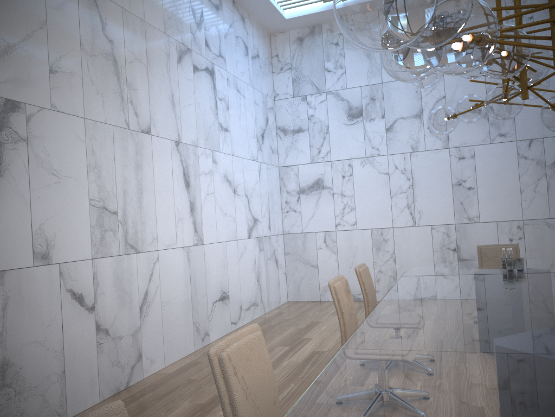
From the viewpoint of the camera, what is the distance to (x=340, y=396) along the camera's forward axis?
1.69 m

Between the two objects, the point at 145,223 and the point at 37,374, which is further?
the point at 145,223

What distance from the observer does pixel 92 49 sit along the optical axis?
4434mm

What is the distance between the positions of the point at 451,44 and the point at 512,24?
23.2 ft

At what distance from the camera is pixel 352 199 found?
8475mm

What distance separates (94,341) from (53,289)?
0.67m

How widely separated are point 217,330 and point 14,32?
4.11 metres

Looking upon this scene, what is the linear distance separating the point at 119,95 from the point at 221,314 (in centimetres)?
313

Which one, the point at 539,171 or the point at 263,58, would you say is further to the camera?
the point at 263,58

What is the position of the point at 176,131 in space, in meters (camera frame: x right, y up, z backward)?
(-1.20, 0.91, -5.70)

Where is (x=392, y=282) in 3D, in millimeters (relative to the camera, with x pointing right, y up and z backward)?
(1972, -1257, -8229)

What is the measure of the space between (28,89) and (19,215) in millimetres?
987

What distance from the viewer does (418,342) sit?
232cm

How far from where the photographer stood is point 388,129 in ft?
27.1

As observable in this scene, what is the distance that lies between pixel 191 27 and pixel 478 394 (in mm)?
5755

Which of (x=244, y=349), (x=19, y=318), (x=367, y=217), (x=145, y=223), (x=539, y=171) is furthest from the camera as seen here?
(x=367, y=217)

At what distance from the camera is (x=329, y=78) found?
28.3ft

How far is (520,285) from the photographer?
3831 millimetres

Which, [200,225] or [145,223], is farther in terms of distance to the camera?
[200,225]

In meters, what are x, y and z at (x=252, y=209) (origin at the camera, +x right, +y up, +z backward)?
(-0.39, -0.01, -7.67)

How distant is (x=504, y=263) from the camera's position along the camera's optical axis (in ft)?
16.0

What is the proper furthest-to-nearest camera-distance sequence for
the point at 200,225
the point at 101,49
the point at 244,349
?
1. the point at 200,225
2. the point at 101,49
3. the point at 244,349

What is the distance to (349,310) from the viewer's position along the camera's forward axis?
3.77m
